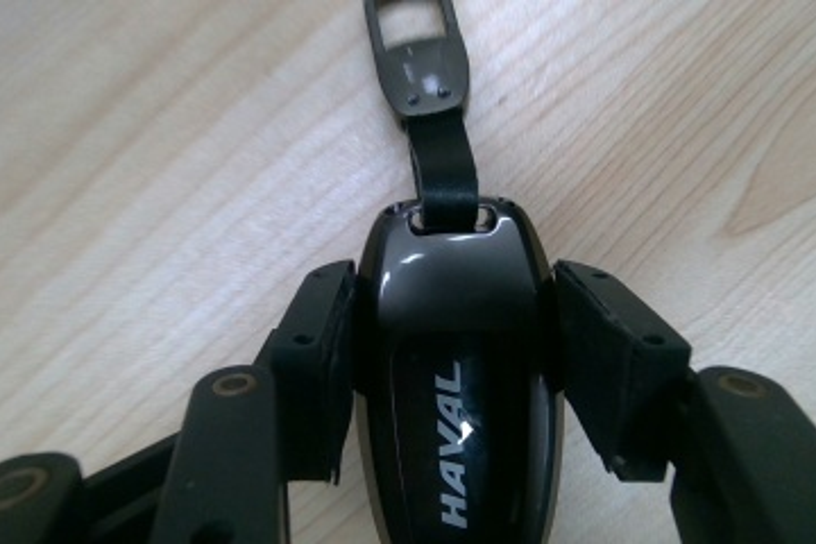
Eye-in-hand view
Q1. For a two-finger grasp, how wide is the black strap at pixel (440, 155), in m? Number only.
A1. 0.011

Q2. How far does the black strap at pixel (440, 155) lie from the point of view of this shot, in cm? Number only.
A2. 9.2

